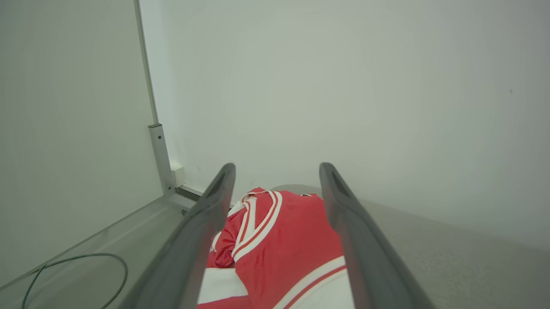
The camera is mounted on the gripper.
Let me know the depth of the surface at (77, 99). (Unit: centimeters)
around 52.4 cm

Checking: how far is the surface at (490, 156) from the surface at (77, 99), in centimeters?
around 100.6 cm

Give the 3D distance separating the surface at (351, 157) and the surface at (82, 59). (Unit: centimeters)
around 75.3 cm

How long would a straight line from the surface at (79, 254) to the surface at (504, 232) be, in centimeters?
around 119.0 cm

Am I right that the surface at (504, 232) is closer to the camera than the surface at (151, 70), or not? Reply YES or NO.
YES

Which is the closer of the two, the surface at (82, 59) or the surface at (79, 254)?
the surface at (82, 59)

